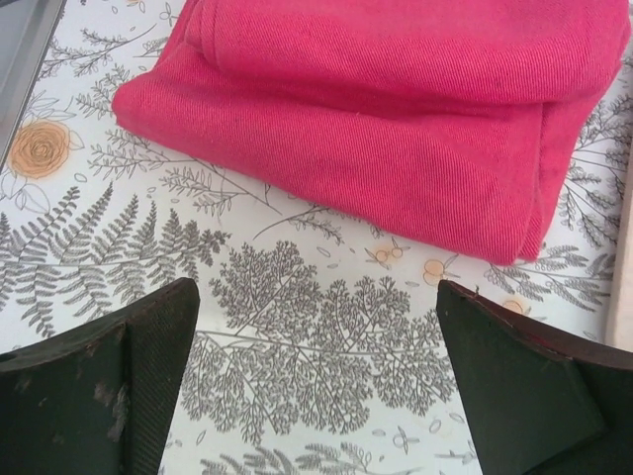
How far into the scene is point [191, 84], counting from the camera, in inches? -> Approximately 9.1 inches.
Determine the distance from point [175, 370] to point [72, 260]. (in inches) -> Approximately 5.7 inches.
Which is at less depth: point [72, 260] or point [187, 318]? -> Point [187, 318].
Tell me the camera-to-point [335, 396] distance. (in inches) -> Approximately 8.1 inches.
